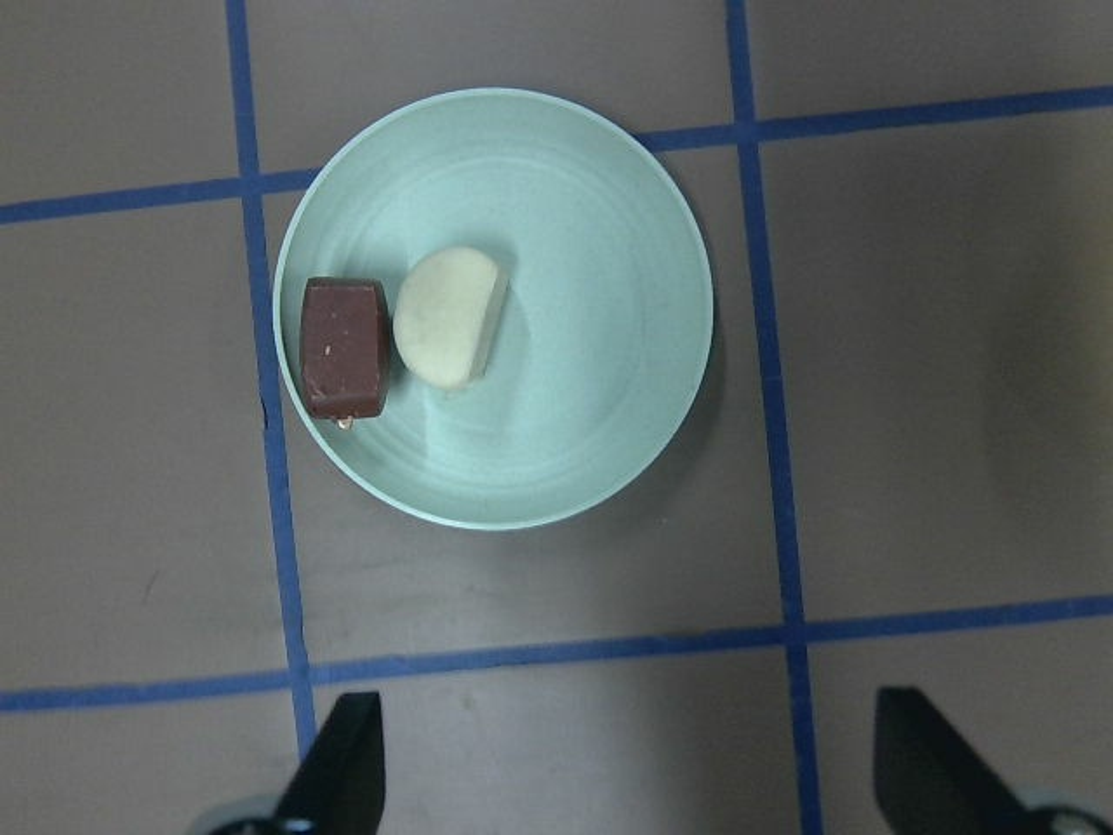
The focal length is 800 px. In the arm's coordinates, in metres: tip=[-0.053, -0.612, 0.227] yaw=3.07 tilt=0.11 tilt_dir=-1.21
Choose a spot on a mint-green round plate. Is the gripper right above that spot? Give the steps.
Mint-green round plate: at (519, 174)
Where the gripper would land: (609, 535)
Error right in the image ≈ -0.040 m
Error up in the image ≈ 0.173 m
Image right, in the arm's axes = (cos(yaw), sin(yaw)) = (cos(3.07), sin(3.07)) = (-0.997, 0.072)
Image up, in the arm's axes = (-sin(yaw), cos(yaw)) = (-0.072, -0.997)
Move = error right * image right + error up * image up = -0.040 * (-0.997, 0.072) + 0.173 * (-0.072, -0.997) = (0.027, -0.175) m
Target = tip + move = (-0.053, -0.612) + (0.027, -0.175) = (-0.026, -0.787) m
Distance to move = sqrt(0.027^2 + (-0.175)^2) = 0.177 m
Lined up (within 0.02 m)? 0.177 >= 0.02, so no
